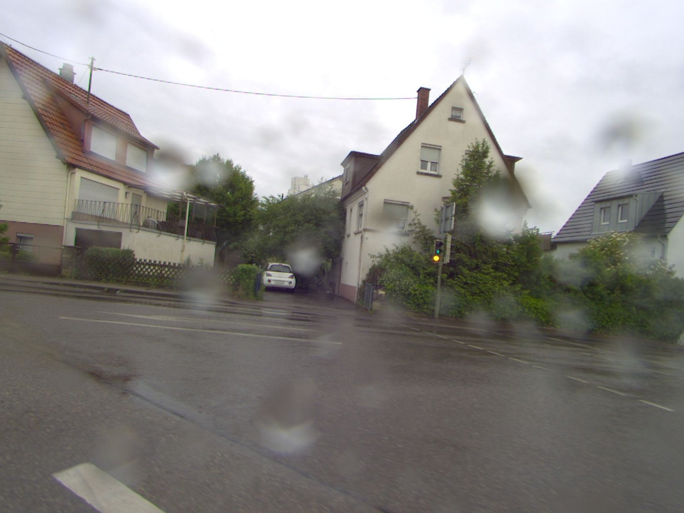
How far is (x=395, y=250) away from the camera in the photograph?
18026 mm

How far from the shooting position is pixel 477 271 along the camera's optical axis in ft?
57.5

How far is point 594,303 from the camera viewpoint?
18.1 meters

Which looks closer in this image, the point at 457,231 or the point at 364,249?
the point at 457,231

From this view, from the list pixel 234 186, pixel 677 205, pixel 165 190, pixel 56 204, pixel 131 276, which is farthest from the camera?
pixel 234 186

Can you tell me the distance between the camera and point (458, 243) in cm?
1755

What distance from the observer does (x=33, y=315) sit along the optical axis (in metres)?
7.52

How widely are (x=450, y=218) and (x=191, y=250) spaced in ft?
43.2

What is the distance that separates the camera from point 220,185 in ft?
104

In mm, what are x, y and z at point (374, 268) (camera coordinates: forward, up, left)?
(19472, -554, -1513)

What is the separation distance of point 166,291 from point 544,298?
596 inches

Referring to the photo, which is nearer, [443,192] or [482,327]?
[482,327]

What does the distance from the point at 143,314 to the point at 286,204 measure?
15.9 metres

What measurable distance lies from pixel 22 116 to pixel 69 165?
3.45m

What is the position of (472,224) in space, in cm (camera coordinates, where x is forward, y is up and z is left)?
(1765, 127, -544)

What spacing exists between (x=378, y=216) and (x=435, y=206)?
288cm

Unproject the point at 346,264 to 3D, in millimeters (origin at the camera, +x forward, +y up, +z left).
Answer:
(23226, -434, -270)

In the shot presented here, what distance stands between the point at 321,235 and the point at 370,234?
13.7 ft

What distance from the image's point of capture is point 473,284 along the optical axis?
56.6 feet

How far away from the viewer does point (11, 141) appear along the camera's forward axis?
1834 centimetres

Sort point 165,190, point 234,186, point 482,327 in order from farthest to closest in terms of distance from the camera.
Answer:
point 234,186 > point 165,190 > point 482,327

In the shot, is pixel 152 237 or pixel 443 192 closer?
pixel 152 237

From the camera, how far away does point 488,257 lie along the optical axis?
17552 millimetres
